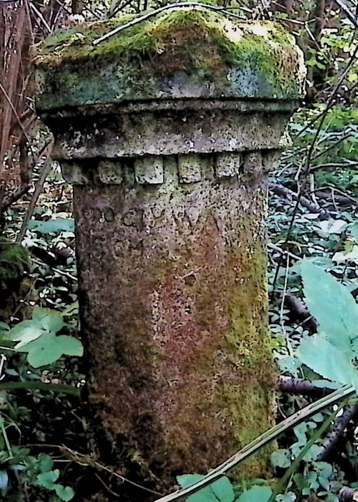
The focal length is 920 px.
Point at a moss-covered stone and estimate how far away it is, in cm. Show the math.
Location: (168, 62)
Edges: (36, 66), (299, 56)
Apparent size = sqrt((299 - 36)^2 + (66 - 56)^2) = 263 px
Real size: about 46.1 cm
Distance from the camera = focal length * real size / apparent size = 920 * 46.1 / 263 = 161.3 cm
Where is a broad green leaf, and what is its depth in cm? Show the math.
Location: (51, 349)
Edges: (22, 351), (81, 343)
Apparent size = sqrt((81 - 22)^2 + (351 - 343)^2) = 60 px
Real size: about 10.1 cm
Distance from the camera = focal length * real size / apparent size = 920 * 10.1 / 60 = 154.9 cm
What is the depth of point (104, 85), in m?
1.598
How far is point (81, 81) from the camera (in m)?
1.615
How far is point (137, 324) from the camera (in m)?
1.726
